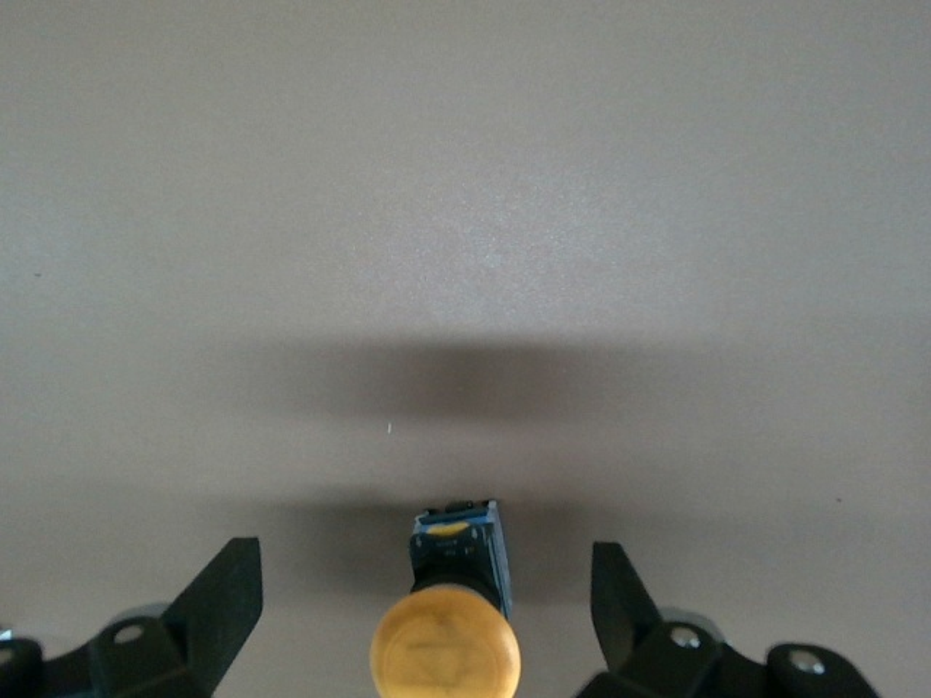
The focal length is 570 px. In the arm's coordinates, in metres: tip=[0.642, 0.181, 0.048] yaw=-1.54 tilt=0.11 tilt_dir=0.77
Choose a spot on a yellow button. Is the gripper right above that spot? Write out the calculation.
Yellow button: pixel (444, 656)
Spot straight below the gripper: (432, 556)
Offset right in the picture ≈ 0.007 m
Offset up in the picture ≈ -0.014 m
Picture right, in the arm's axes = (cos(yaw), sin(yaw)) = (cos(-1.54), sin(-1.54)) = (0.031, -1.000)
Picture up, in the arm's axes = (-sin(yaw), cos(yaw)) = (1.000, 0.031)
Move = offset right × picture right + offset up × picture up = 0.007 × (0.031, -1.000) + (-0.014) × (1.000, 0.031) = (-0.014, -0.007) m
New position = tip + move = (0.642, 0.181) + (-0.014, -0.007) = (0.628, 0.174) m
Distance to move = √((-0.014)² + (-0.007)²) = 0.016 m
Lined up (within 0.02 m)? 0.016 < 0.02, so yes
